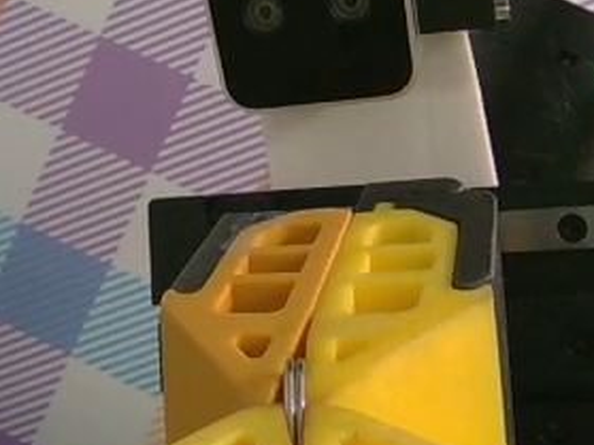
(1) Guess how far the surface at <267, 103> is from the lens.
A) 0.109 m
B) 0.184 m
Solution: B) 0.184 m
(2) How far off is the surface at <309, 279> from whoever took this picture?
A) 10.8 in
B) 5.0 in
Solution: B) 5.0 in
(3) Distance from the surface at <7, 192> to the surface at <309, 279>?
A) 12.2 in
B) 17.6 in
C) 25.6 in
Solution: C) 25.6 in
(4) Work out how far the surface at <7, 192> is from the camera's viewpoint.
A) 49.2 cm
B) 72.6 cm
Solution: B) 72.6 cm
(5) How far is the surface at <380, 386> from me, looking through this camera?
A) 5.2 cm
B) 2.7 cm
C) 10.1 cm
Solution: C) 10.1 cm
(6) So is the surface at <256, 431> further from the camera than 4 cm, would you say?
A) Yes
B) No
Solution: A) Yes
